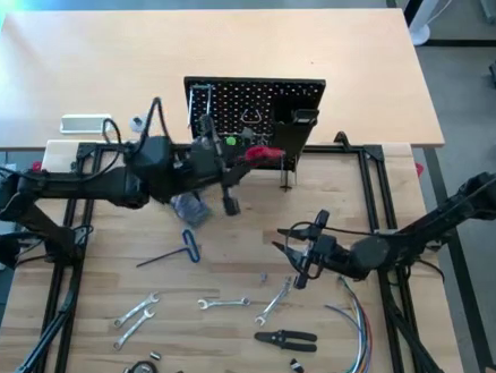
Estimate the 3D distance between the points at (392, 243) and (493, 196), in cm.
20.5
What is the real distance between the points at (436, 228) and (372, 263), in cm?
16.0
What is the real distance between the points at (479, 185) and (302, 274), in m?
0.394
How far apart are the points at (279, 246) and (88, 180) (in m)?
0.418
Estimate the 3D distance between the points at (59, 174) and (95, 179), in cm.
6.6
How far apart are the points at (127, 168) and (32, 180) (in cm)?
16.7
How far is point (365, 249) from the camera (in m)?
0.699
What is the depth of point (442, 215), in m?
0.714
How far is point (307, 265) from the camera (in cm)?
78.8
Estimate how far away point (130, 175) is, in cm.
65.3
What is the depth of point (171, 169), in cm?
59.9
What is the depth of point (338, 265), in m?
0.770
